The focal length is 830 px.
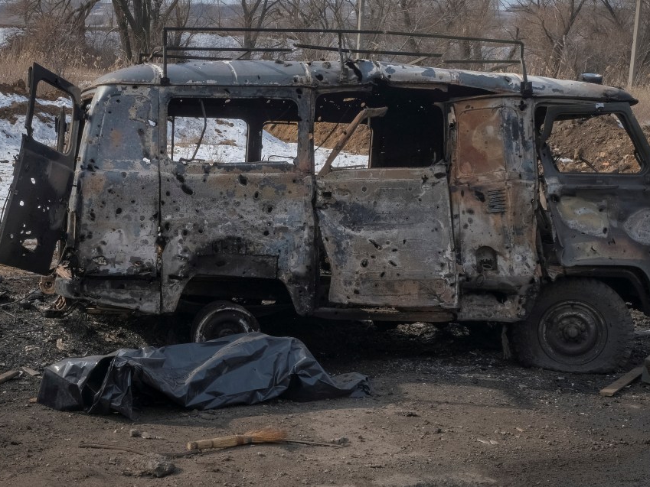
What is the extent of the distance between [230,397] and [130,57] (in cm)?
2090

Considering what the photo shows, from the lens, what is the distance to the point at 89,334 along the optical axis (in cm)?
691

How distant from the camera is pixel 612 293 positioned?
261 inches

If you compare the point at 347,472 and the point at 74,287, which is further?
the point at 74,287

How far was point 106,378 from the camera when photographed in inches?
203

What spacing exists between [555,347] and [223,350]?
2803mm

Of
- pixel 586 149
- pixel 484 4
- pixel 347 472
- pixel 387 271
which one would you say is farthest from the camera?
pixel 484 4

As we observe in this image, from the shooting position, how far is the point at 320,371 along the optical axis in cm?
574

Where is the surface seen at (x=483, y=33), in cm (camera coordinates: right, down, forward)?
(605, -803, 3150)

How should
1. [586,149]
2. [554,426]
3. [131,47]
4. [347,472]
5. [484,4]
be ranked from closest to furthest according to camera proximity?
[347,472] < [554,426] < [586,149] < [131,47] < [484,4]

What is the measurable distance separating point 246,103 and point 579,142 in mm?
11751

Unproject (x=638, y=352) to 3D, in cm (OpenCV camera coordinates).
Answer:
(285, 99, 750)

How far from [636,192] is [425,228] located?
1.73 m

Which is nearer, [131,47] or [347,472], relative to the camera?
[347,472]

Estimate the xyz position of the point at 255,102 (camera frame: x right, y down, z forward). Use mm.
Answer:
(-558, -1134, 6637)

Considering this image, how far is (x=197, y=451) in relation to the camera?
4.57 m

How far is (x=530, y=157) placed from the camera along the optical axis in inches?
254

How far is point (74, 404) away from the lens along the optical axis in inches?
206

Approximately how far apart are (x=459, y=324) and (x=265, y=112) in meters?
2.95

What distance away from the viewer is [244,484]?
164 inches

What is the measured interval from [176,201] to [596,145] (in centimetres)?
1207

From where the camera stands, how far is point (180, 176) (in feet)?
20.4

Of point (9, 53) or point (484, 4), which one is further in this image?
point (484, 4)
